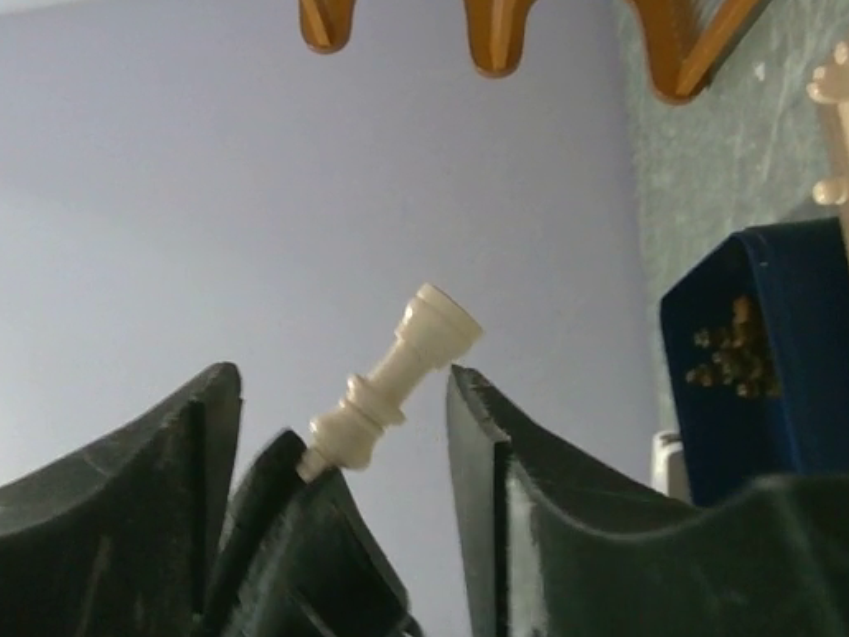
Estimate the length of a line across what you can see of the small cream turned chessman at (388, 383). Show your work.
Real size ≈ 5.3 cm
Edge pixels: (305, 481), (457, 304)
Size in the image = √((457 − 305)² + (481 − 304)²) = 233 px
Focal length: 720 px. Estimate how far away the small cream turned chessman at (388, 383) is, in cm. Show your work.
Depth = focal length × real size / size in the image = 720 × 5.3 / 233 = 16.4 cm
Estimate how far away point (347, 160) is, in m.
0.838
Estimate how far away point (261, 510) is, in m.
0.164
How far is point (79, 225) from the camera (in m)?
0.874
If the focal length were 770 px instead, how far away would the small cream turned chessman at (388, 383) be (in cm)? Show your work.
Depth = focal length × real size / size in the image = 770 × 5.3 / 233 = 17.5 cm
